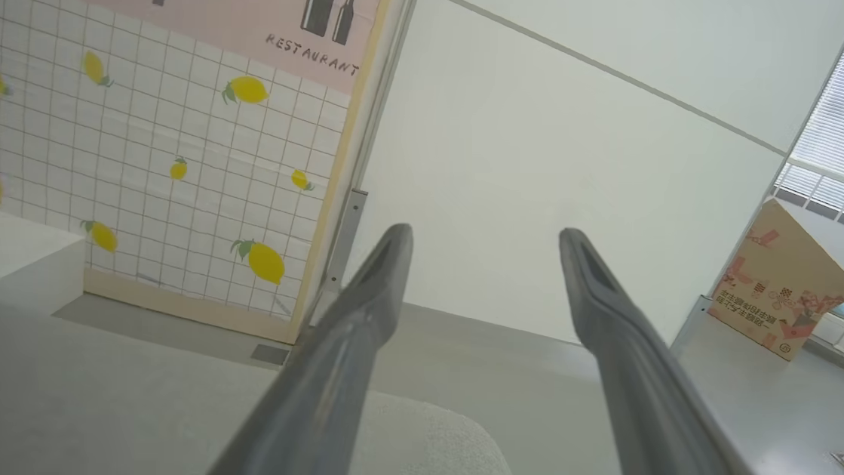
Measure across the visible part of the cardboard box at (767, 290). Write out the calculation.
True size ≈ 62.8 cm
Endpoints: (730, 327), (818, 242)
Size in pixels = √((818 − 730)² + (327 − 242)²) = 122 px
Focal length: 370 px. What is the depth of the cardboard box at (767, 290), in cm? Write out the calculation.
Depth = focal length × true size ÷ size in pixels = 370 × 62.8 ÷ 122 = 190.5 cm
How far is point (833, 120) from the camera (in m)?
2.265
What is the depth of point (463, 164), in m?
0.996
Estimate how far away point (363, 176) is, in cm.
97.5
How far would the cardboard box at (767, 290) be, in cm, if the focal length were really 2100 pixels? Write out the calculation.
Depth = focal length × true size ÷ size in pixels = 2100 × 62.8 ÷ 122 = 1081.0 cm
